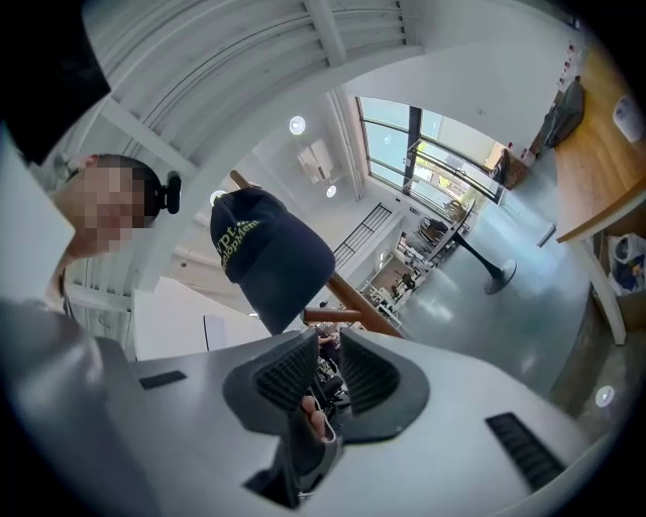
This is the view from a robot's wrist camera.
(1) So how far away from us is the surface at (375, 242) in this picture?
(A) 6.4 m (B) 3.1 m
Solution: (A)
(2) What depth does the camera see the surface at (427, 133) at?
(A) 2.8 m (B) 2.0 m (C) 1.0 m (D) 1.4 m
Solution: (A)
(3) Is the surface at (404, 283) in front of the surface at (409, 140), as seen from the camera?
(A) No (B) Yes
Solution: (A)
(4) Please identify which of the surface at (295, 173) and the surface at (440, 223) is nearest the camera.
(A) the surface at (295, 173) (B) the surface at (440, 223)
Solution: (B)
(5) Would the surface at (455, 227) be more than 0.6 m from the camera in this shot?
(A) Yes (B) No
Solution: (A)
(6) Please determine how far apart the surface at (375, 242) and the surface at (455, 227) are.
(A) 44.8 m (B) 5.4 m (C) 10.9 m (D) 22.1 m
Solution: (B)
